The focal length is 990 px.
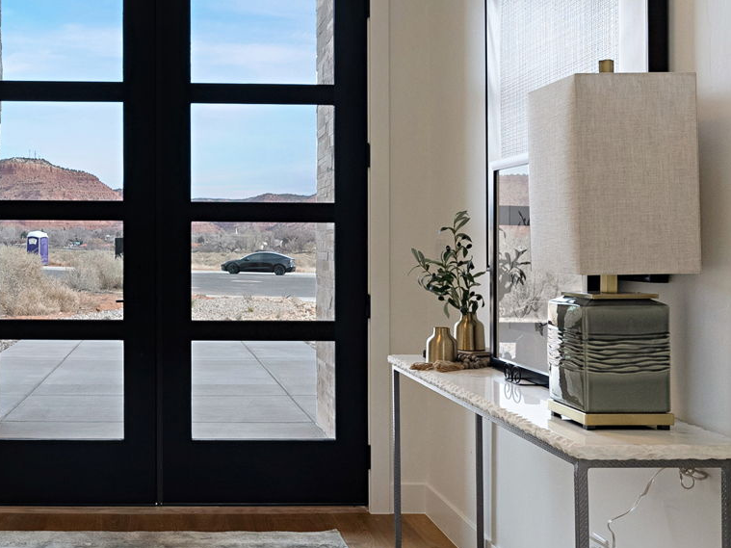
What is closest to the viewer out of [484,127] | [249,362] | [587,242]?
[587,242]

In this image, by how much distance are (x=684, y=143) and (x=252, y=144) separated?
2.18 metres

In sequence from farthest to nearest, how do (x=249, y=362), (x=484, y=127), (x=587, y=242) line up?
(x=249, y=362) → (x=484, y=127) → (x=587, y=242)

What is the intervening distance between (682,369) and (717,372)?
139 millimetres

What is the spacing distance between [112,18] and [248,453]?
1.83 metres

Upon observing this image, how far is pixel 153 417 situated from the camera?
3.92 meters

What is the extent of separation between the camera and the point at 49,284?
381 cm

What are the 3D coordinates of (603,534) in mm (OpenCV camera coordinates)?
(544, 618, 2556)

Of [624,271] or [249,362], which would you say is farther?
[249,362]

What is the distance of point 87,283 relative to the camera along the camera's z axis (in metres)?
3.83

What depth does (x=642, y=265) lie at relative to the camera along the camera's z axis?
2.06 metres

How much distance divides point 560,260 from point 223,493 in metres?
2.29

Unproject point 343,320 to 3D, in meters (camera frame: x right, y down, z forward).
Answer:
(-0.11, 0.18, 4.06)

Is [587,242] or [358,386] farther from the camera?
[358,386]

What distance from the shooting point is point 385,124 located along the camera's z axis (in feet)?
13.2

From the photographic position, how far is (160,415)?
3.93m

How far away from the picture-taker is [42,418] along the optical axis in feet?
12.6

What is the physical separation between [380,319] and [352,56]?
106 cm

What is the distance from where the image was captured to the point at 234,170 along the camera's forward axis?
3.94m

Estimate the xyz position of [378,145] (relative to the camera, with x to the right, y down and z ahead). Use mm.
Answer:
(31, -515, 4018)

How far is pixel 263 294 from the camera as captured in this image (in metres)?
3.97

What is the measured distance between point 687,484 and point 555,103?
32.4 inches
